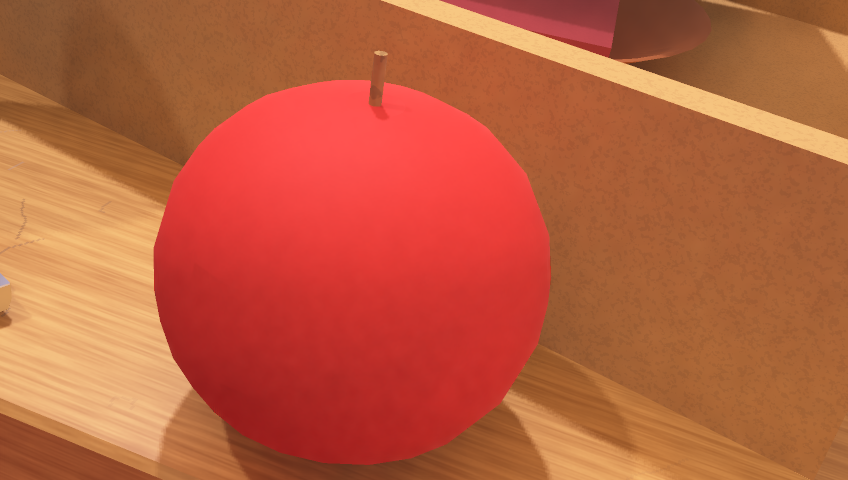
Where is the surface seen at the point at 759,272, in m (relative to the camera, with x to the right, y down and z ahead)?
(0.074, 0.007, 0.206)

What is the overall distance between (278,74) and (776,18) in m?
0.382

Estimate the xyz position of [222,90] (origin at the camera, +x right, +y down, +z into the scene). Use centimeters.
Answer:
(-6.0, -4.5, 28.1)

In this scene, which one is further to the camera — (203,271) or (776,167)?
(776,167)

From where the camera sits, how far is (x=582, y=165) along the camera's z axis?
22.2 centimetres

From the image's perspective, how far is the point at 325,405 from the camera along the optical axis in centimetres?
16.5

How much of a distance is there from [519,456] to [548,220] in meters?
0.058

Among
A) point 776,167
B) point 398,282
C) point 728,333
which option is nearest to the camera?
point 398,282

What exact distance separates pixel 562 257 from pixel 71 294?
12.5 centimetres

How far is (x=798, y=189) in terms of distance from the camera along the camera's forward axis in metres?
0.195

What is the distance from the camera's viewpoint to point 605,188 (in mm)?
220

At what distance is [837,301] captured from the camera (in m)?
0.199

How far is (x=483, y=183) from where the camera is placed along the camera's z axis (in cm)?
17.2

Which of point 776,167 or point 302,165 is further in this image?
point 776,167

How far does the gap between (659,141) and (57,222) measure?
0.168m

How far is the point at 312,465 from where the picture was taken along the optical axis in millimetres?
200

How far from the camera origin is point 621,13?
18.76 inches

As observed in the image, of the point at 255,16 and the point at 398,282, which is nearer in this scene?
the point at 398,282

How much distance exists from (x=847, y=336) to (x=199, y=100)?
193mm

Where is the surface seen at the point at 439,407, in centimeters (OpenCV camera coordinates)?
(0.3, 3.0, 17.0)

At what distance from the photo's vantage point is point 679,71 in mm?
443

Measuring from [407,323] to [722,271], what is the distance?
0.285 ft

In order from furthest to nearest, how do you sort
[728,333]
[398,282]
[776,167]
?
1. [728,333]
2. [776,167]
3. [398,282]
